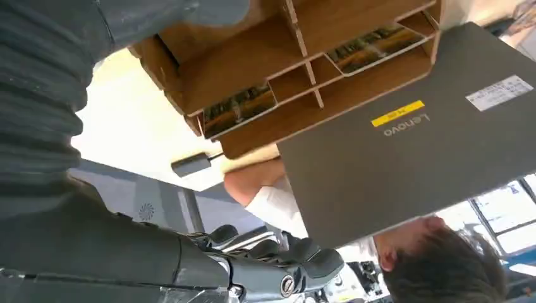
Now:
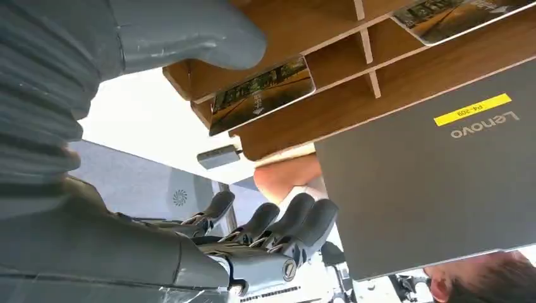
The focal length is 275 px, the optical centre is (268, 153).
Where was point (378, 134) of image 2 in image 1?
[330, 136]
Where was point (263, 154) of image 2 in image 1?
[239, 154]
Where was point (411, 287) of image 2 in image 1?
[374, 278]
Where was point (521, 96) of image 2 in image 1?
[430, 102]
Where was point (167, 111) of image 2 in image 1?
[146, 124]
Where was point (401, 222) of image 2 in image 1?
[350, 204]
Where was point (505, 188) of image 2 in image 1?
[422, 171]
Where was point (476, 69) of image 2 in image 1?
[385, 86]
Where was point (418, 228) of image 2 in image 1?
[363, 207]
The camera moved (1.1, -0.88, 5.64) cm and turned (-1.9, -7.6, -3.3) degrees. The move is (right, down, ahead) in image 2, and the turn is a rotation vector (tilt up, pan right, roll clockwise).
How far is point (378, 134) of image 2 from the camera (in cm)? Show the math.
In image 1: (330, 136)
Lens distortion: small
With the camera's turn undone = (330, 136) rotated by (1.9, 7.6, 3.3) degrees = (371, 131)
Parallax in x = 371 - 378 = -7 px, too small to triangulate
Depth: about 33.5 cm
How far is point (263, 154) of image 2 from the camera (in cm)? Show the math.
In image 1: (239, 154)
Lens distortion: small
With the camera's turn undone = (239, 154) rotated by (1.9, 7.6, 3.3) degrees = (276, 144)
Parallax in x = 276 - 263 = 13 px
Pixels from centre = 276 - 268 = 8 px
Depth = (focal length * move right - pixels from centre * move ahead) / parallax = (275 * 1.1 - 8 * 5.64) / 13 = (302.5 - 45.12) / 13 = 257.38 / 13 = 19.8 cm
